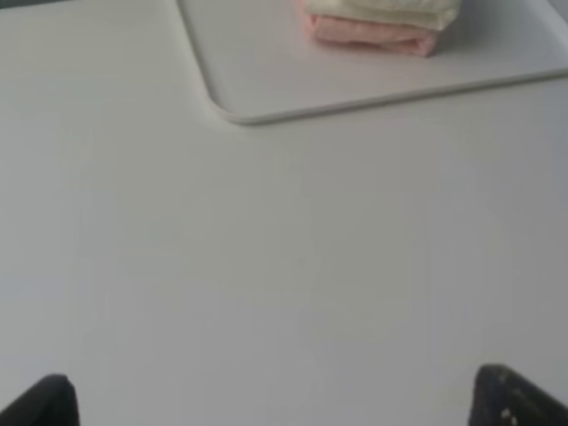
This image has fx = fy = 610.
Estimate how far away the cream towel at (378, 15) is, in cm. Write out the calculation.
Physical size ≈ 11.6 cm
Opposite edges: (322, 15), (457, 15)
Size in pixels = 457 - 322 = 135 px
Distance = focal length * physical size / size in pixels = 610 * 11.6 / 135 = 52.4 cm
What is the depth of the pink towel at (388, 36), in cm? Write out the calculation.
Physical size ≈ 12.0 cm
Opposite edges: (306, 23), (435, 44)
Size in pixels = sqrt((435 - 306)^2 + (44 - 23)^2) = 131 px
Distance = focal length * physical size / size in pixels = 610 * 12.0 / 131 = 55.9 cm
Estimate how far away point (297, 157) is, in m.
0.494
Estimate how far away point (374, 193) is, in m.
0.478
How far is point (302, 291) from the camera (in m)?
0.420
